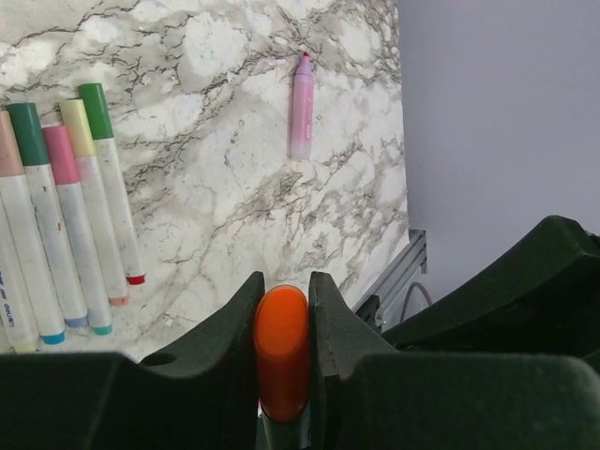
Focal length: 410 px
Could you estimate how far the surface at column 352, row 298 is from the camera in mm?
Its depth is about 549 millimetres.

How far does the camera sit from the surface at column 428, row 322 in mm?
Around 148 millimetres.

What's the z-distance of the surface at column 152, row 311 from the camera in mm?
I'd estimate 283 millimetres.

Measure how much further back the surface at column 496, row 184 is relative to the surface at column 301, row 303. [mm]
Close to 527 millimetres.

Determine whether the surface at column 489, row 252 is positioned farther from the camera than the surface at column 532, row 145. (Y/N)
Y

